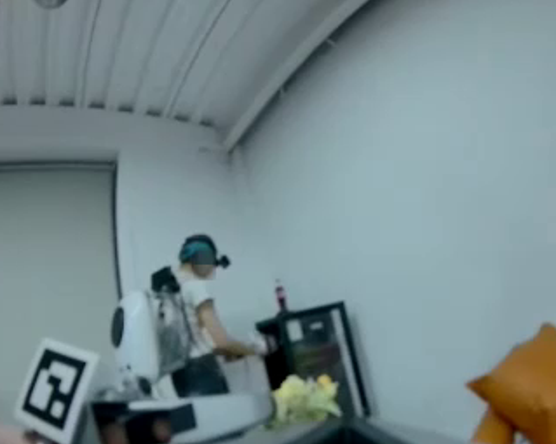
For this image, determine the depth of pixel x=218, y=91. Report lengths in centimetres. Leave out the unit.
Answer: 226.6
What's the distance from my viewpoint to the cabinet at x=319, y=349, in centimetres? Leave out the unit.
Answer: 125.9
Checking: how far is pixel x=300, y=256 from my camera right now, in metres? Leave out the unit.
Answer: 1.826
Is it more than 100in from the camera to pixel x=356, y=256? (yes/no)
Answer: No.
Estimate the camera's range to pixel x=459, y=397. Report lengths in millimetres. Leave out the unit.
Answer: 803
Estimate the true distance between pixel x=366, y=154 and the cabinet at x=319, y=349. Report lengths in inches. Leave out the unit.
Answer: 43.5
